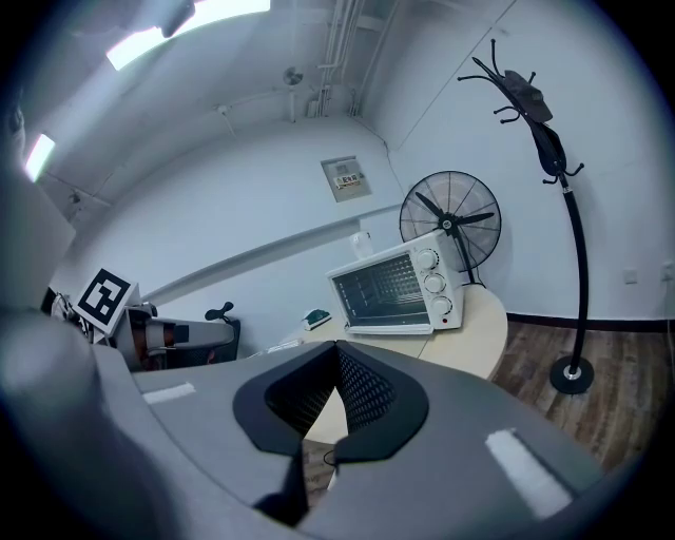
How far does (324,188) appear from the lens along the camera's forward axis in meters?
1.58

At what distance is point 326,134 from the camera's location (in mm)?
1662

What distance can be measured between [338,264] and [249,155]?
1.59 meters

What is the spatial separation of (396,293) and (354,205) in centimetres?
120.6

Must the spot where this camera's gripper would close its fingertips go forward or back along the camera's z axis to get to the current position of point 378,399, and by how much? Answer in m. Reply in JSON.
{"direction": "back", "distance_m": 0.041}

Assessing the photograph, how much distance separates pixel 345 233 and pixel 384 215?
0.49 m

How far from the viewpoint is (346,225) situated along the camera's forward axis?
1723mm

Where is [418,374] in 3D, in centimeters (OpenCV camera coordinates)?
(3.7, 5.1, 6.1)

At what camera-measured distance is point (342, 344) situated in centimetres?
9.9

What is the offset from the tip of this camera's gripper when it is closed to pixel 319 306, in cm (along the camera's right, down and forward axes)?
(-19.8, 36.6, 147.7)

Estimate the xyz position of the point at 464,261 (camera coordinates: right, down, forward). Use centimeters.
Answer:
(97.7, -3.2, 106.2)

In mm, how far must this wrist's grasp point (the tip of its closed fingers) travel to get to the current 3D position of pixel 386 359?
43

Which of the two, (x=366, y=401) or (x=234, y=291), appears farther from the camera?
(x=234, y=291)

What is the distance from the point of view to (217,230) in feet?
4.37

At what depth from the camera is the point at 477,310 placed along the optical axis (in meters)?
0.39

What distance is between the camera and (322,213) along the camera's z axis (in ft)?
5.08

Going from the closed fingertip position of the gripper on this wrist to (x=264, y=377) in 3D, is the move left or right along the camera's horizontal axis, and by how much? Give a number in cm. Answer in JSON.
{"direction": "left", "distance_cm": 2.6}

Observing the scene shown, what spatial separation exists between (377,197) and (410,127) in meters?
0.87

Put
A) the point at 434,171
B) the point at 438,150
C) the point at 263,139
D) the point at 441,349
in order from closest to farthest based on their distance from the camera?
the point at 441,349, the point at 438,150, the point at 434,171, the point at 263,139

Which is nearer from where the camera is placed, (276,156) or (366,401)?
(366,401)

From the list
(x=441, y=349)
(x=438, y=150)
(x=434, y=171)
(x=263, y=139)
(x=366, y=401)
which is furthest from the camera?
(x=263, y=139)

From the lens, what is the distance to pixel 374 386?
2.69 inches

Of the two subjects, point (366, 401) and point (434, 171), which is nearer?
point (366, 401)

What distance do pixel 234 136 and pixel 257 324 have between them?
7.260 feet

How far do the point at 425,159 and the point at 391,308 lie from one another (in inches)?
60.62

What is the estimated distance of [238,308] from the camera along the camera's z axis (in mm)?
1426

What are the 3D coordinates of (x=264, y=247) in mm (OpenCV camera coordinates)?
(-735, -174, 1477)
